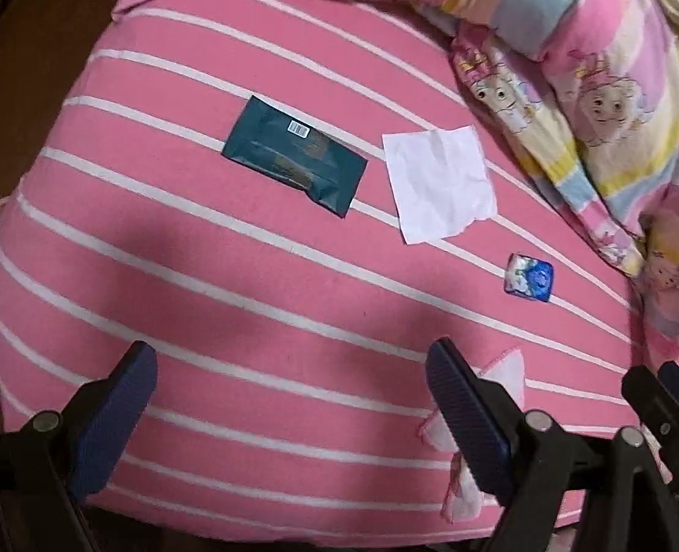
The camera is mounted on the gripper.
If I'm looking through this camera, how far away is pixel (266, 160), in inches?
13.6
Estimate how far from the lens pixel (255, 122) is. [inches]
13.4
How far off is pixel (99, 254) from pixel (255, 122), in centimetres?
19.9
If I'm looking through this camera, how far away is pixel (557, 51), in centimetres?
30.8
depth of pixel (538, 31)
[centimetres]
30.2
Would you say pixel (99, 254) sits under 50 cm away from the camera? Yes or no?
yes
